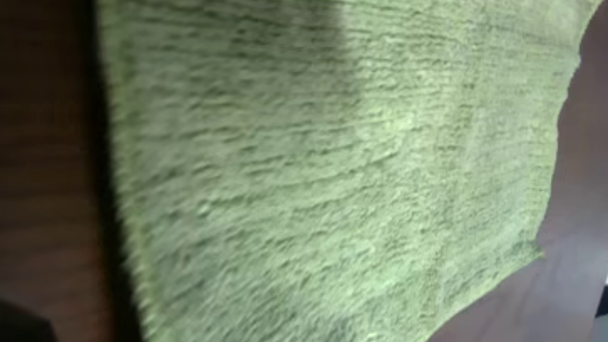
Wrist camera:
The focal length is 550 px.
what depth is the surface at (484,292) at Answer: 31.6cm
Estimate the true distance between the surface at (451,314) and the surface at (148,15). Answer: 23.0cm
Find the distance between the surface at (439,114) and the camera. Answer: 19.4cm
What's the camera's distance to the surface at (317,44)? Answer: 13.2cm
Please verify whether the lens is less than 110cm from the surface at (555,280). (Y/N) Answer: Y
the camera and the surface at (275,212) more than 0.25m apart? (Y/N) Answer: N
